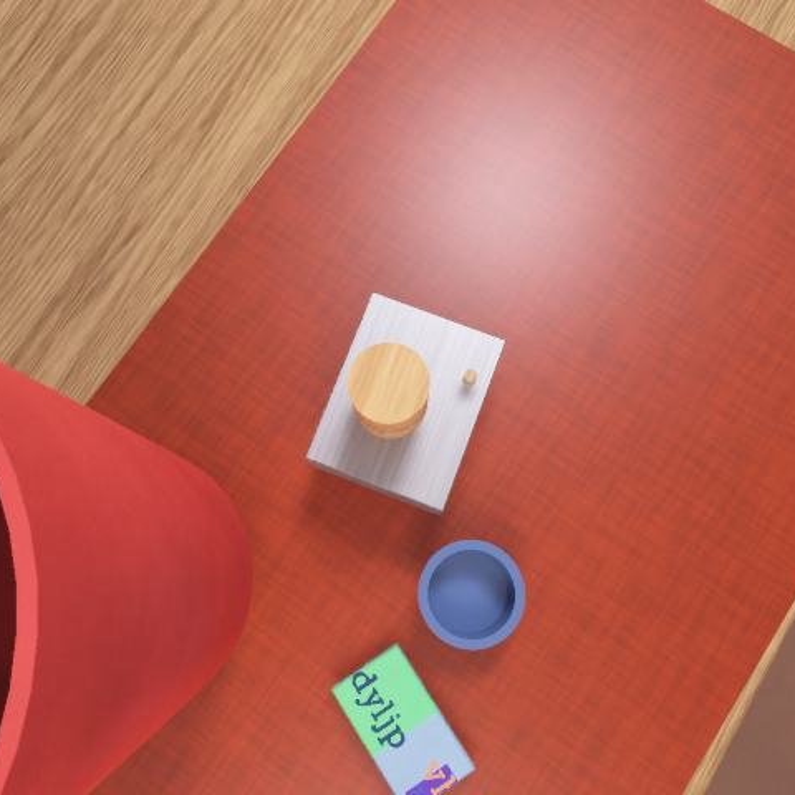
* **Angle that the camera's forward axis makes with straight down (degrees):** 11
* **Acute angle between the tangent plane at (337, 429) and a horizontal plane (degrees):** 0
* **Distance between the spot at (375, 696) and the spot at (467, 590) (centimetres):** 6
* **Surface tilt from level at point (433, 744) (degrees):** 0
